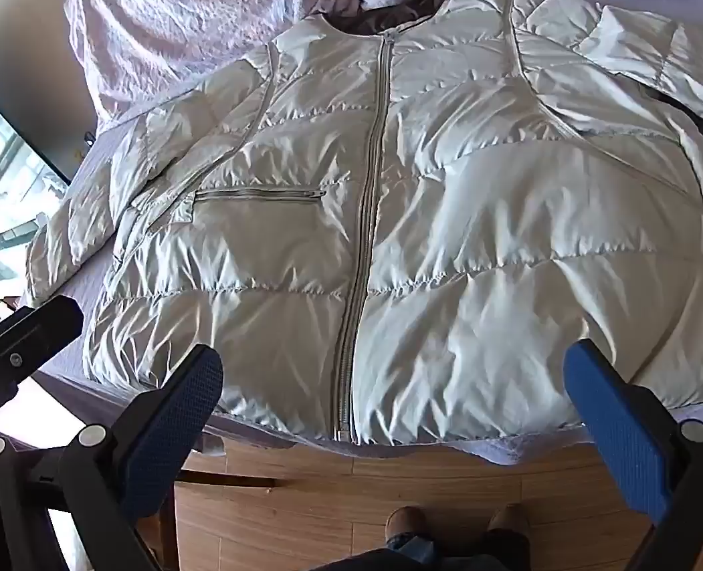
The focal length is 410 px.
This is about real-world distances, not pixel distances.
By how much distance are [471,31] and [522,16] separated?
2.57 inches

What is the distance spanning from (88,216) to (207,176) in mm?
257

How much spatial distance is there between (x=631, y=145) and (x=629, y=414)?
24.3 cm

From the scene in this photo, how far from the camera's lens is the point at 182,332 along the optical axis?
0.920ft

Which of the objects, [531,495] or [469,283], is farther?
[531,495]

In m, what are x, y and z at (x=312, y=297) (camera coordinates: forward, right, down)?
(0.282, -0.027, 0.008)

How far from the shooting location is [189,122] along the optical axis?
452mm

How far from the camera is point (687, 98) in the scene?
222mm

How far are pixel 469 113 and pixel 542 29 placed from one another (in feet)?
0.569

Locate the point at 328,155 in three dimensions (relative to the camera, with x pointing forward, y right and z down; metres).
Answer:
(0.335, -0.020, -0.109)

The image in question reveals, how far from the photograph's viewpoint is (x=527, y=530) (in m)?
0.724

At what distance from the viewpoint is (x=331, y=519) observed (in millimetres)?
975

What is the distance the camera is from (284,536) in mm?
1002

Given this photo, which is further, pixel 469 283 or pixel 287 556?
pixel 287 556

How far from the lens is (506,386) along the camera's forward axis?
193 mm

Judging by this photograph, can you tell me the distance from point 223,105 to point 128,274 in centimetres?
25.2

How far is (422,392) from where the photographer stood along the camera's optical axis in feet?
0.703

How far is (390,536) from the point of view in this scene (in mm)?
813

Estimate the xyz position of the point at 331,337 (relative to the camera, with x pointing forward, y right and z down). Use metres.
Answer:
(0.261, -0.013, 0.033)

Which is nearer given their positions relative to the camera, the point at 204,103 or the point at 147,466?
the point at 147,466

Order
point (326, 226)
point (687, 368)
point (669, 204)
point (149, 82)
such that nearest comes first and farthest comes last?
point (687, 368), point (669, 204), point (326, 226), point (149, 82)

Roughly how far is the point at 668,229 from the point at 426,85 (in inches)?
10.18

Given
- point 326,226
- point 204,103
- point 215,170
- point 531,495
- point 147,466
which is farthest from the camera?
point 531,495
